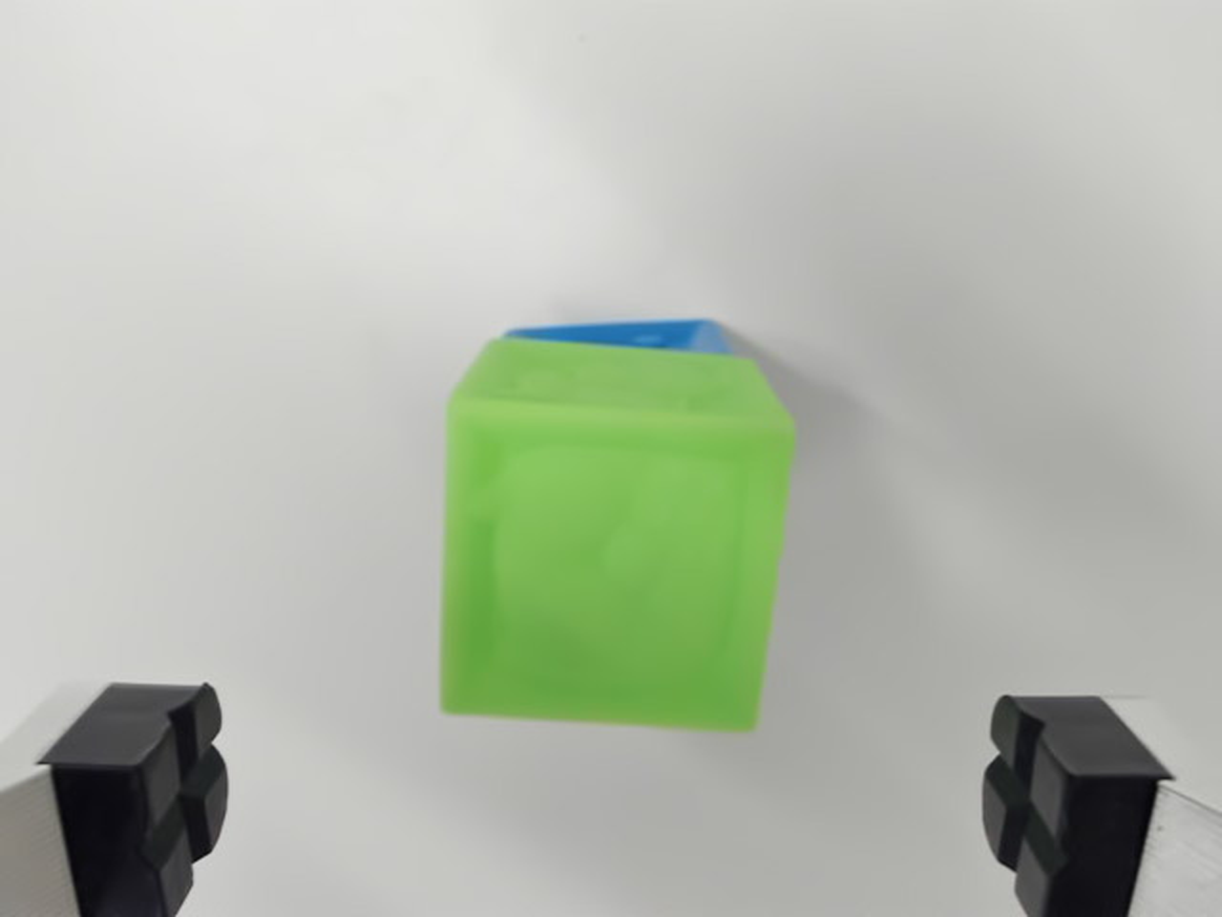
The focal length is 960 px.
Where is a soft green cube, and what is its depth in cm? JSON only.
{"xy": [617, 488], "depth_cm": 15.4}
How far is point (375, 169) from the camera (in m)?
0.241
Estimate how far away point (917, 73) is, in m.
0.235
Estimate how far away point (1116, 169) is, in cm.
24.1
